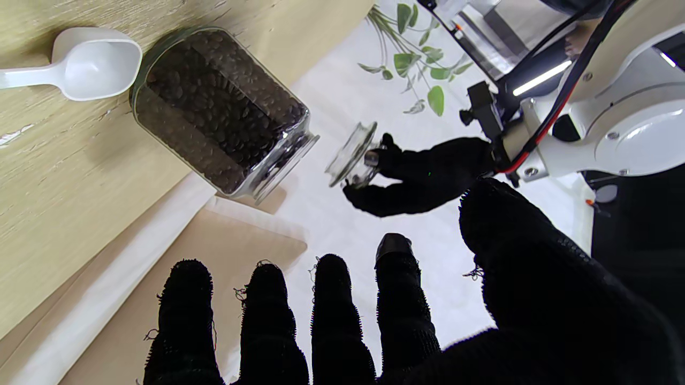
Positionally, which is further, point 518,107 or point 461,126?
point 461,126

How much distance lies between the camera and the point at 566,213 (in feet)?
3.536

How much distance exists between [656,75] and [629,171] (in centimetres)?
7.6

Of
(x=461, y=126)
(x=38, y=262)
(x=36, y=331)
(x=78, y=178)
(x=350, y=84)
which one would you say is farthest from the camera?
(x=461, y=126)

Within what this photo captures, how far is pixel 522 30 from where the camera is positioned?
105.14 inches

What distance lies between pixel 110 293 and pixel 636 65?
690mm

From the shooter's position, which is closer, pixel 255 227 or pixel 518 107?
pixel 518 107

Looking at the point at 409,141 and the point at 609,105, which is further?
the point at 409,141

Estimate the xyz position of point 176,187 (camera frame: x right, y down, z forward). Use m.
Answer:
(-0.308, -0.009, 0.559)

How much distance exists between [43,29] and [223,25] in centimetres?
16.2

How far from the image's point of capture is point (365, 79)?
890 mm

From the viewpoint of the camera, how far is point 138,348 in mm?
454

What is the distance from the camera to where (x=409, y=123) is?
0.897 meters

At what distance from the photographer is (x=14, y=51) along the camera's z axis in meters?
0.141

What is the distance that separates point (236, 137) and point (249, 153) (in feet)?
0.052

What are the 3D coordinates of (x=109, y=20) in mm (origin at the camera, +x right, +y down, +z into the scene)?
(-137, -104, 173)

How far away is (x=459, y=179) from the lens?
313mm

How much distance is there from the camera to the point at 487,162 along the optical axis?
0.301 m

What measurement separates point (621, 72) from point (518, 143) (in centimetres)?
8.5

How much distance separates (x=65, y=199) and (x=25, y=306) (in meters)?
0.244

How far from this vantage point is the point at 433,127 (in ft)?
3.085

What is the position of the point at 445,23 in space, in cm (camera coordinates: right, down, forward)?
(37.8, -58.8, 101.6)

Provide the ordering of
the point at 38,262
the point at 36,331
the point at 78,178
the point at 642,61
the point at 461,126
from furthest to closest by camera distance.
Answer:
the point at 461,126 > the point at 36,331 > the point at 38,262 > the point at 78,178 > the point at 642,61
